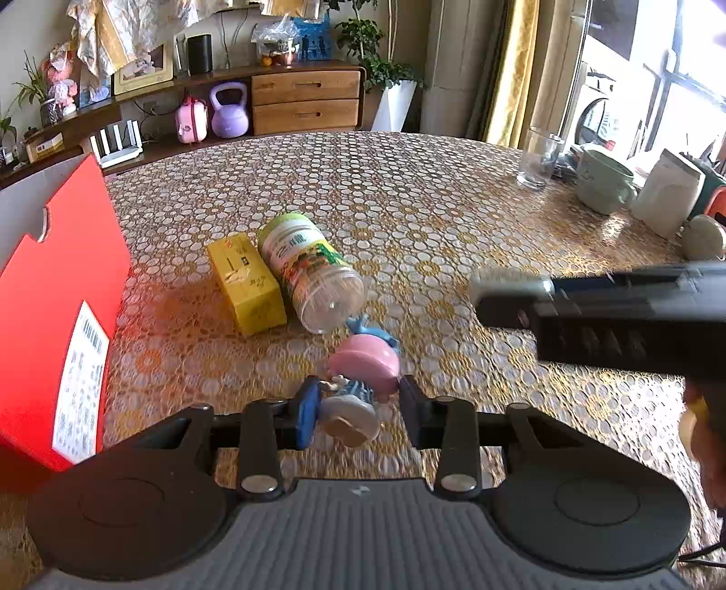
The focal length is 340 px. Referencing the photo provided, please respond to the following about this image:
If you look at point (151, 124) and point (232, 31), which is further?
point (151, 124)

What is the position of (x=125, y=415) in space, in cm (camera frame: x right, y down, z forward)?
(-13.8, 6.7, 15.7)

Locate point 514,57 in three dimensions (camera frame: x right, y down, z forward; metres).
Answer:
(0.716, -1.134, 1.148)

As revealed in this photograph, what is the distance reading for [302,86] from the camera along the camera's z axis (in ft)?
4.208

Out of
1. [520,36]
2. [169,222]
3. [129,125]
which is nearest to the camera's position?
[169,222]

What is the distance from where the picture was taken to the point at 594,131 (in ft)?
4.992

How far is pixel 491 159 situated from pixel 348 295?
408 millimetres

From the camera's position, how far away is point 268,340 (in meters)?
0.205

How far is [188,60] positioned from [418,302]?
174.1 cm

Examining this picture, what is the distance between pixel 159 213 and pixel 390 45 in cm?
162.6

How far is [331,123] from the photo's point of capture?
4.774 ft

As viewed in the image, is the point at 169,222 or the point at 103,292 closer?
the point at 103,292

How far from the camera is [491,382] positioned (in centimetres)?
19.3

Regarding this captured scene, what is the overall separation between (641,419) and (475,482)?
0.214 metres

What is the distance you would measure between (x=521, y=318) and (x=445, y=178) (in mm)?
310

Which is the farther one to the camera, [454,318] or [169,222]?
[169,222]

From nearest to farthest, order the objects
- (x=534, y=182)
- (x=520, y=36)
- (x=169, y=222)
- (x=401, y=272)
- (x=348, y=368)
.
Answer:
(x=348, y=368), (x=401, y=272), (x=169, y=222), (x=534, y=182), (x=520, y=36)

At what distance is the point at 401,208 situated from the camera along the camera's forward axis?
0.329 meters

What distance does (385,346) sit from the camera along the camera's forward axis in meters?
0.150

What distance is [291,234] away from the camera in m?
0.209

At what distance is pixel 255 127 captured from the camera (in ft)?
4.417

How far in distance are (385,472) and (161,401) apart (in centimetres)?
13.1

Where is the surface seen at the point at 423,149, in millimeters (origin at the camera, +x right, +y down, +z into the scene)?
(93, -225, 461)
